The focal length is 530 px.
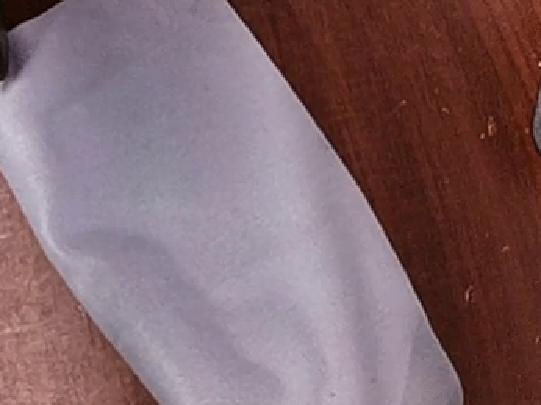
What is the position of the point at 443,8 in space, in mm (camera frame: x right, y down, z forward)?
(50, -55, 139)

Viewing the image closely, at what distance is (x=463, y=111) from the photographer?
134 millimetres

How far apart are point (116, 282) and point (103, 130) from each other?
0.04 meters

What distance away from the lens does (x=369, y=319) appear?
12.0 centimetres

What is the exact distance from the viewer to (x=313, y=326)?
117 millimetres

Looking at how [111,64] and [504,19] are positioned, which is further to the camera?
[504,19]

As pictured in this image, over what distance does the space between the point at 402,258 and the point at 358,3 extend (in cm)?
6.8

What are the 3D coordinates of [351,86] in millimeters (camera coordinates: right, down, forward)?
(20, -29, 131)

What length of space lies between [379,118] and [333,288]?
4.4cm

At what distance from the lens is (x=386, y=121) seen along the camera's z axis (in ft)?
0.43

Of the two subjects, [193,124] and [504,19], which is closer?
[193,124]

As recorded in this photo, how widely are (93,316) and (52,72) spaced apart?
0.192 ft

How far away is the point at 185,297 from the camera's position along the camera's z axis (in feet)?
0.37

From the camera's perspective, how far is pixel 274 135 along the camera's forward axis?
0.406 ft

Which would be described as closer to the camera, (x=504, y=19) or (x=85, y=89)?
(x=85, y=89)

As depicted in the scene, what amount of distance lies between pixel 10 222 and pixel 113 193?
0.088 ft

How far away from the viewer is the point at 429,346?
0.12 metres

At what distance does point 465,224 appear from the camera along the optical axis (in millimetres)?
130

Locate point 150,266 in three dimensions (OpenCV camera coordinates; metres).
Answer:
(-0.026, 0.014, 0.113)

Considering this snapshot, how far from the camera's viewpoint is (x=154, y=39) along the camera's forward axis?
0.12 metres

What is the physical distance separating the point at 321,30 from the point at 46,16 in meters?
0.07
